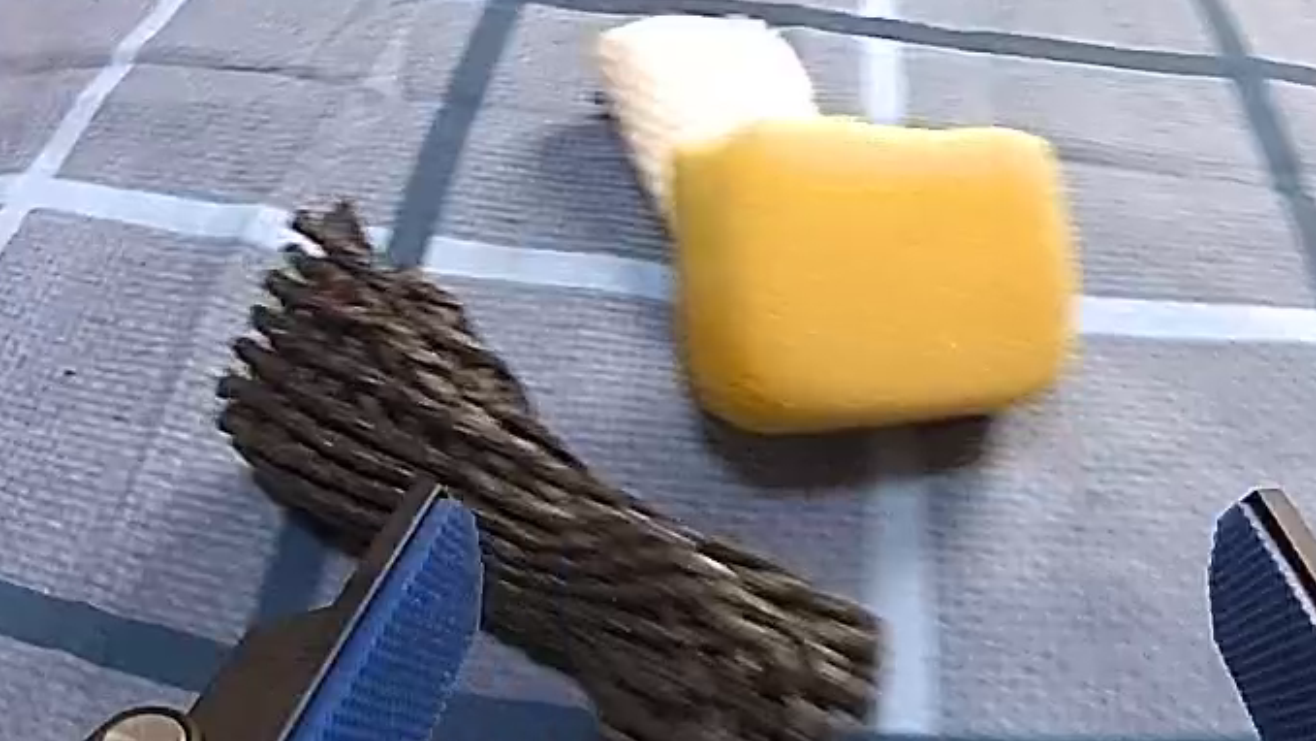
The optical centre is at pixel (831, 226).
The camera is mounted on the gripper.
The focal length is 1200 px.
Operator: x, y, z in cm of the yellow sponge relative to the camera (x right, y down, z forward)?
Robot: 0.6, 1.1, 20.4
